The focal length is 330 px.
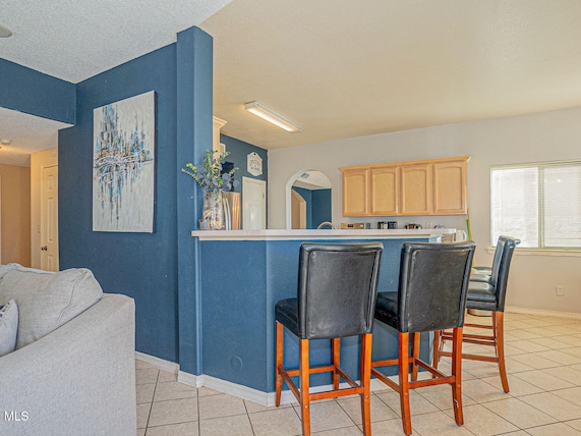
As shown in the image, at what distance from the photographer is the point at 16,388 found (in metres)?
1.03

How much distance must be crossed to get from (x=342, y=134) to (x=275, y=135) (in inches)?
45.5

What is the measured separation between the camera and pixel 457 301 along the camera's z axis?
200 centimetres

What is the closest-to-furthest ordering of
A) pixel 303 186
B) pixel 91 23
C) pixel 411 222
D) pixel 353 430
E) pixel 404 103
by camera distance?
1. pixel 353 430
2. pixel 91 23
3. pixel 404 103
4. pixel 411 222
5. pixel 303 186

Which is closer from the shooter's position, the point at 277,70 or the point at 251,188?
the point at 277,70

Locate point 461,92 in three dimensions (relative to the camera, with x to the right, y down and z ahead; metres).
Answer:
(1.98, -1.46, 3.92)

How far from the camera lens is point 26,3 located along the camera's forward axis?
2.21 metres

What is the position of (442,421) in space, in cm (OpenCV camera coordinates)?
(91, 123, 204)

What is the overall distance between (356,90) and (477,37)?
1311 mm

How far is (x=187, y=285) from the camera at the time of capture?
2.46 metres

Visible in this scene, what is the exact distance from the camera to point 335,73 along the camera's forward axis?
3.42 m

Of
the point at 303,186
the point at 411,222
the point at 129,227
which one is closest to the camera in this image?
the point at 129,227

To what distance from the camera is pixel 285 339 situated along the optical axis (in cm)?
224

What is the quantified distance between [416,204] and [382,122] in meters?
1.34

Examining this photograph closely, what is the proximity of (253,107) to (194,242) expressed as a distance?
7.80 ft

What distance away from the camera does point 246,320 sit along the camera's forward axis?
2.24m

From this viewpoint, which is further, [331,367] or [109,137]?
[109,137]

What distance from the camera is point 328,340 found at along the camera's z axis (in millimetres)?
2304

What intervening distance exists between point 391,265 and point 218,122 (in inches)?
93.6

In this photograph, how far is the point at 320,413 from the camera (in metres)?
2.12

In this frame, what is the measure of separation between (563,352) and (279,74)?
12.5 feet

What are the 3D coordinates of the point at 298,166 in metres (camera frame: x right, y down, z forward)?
(0.15, -1.00, 6.50)

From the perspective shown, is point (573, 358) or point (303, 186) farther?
point (303, 186)
